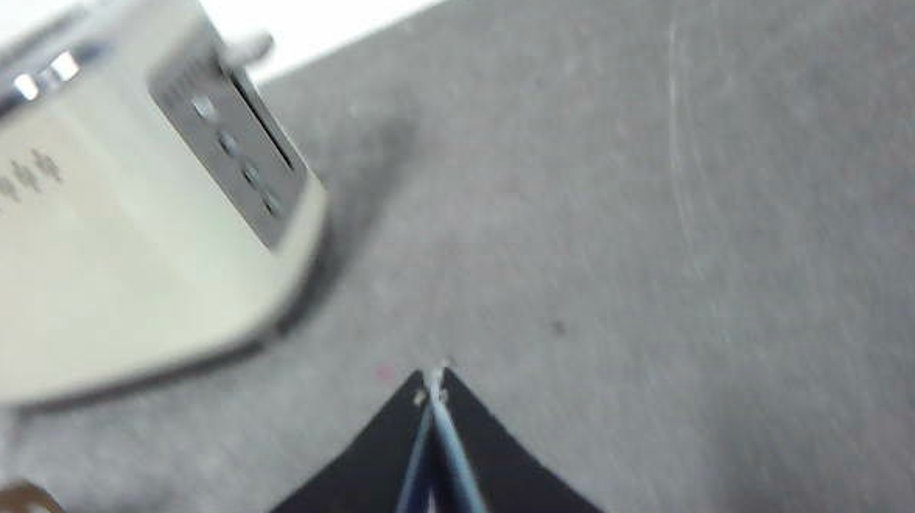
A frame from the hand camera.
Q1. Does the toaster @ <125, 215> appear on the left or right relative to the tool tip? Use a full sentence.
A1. Relative to the gripper, the toaster @ <125, 215> is on the left.

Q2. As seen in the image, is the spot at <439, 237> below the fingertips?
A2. No.

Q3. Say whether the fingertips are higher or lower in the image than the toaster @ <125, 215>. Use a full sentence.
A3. In the image, the fingertips appear lower than the toaster @ <125, 215>.

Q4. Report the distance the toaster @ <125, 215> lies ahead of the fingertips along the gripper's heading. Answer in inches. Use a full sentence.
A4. The toaster @ <125, 215> lies ahead of the gripper tips, along the gripper axis, by 8.5 in.

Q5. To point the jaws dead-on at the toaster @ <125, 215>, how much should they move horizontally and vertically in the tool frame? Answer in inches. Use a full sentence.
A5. Aligning the claw with the toaster @ <125, 215> in gripper coordinates takes 5.8 in to the left and 1.3 in down.

